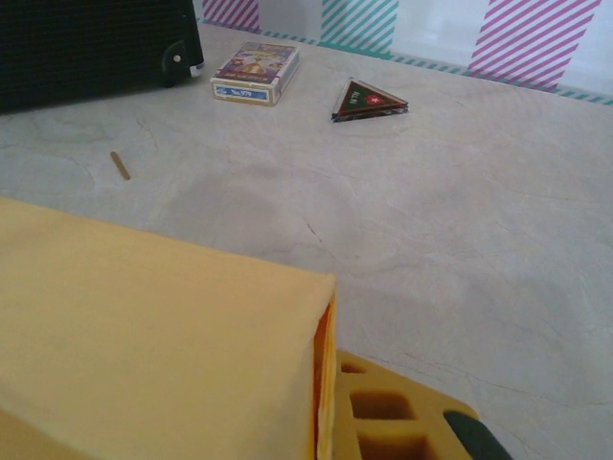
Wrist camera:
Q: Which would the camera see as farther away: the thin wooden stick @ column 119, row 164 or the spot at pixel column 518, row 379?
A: thin wooden stick @ column 119, row 164
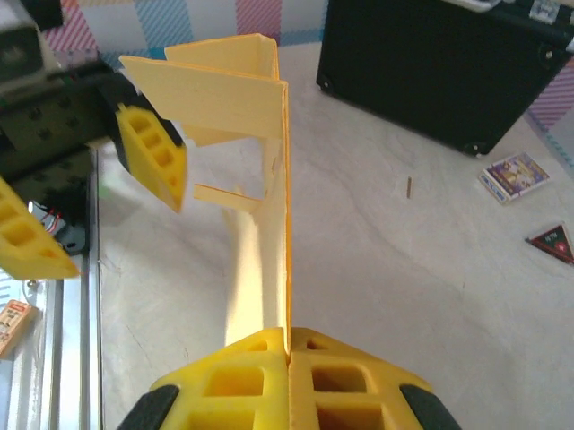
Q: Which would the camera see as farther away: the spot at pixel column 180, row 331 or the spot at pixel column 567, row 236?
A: spot at pixel column 567, row 236
